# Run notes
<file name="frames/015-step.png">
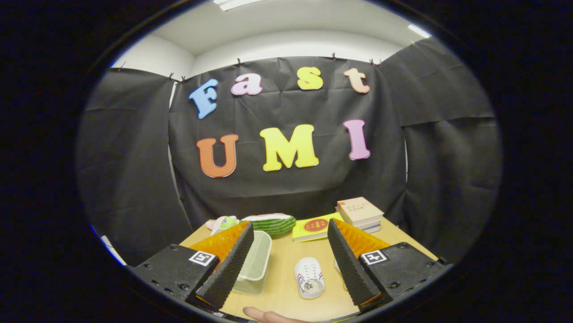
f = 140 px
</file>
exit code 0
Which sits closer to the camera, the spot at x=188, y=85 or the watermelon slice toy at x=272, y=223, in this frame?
The watermelon slice toy at x=272, y=223
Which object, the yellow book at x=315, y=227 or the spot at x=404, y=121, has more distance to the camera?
The spot at x=404, y=121
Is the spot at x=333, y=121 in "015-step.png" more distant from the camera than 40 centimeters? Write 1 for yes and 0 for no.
1
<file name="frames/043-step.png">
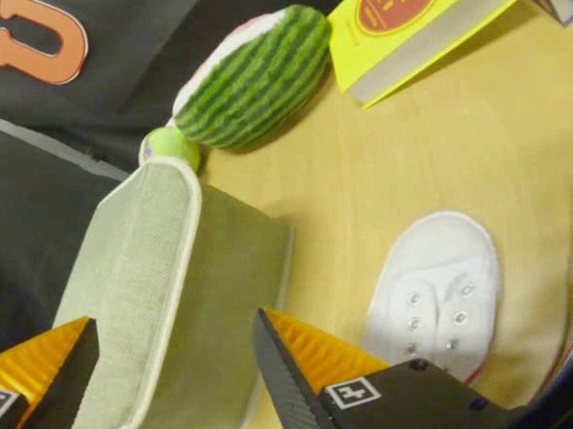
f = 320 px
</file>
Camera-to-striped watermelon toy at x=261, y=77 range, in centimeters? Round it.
34 centimeters
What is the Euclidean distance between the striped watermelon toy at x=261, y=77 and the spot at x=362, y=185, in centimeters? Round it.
19 centimeters
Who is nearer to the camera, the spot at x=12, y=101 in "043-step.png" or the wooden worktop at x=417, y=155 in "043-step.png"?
The wooden worktop at x=417, y=155 in "043-step.png"
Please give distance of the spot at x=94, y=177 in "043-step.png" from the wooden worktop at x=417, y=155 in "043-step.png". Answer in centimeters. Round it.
102 centimeters
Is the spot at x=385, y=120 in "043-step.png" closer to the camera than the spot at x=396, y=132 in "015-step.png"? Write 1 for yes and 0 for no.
1
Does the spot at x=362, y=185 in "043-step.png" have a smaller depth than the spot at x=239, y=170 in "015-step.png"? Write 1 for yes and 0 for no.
1
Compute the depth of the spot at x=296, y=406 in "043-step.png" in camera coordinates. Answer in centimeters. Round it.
8 centimeters
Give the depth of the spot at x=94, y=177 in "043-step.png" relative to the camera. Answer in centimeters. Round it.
93 centimeters
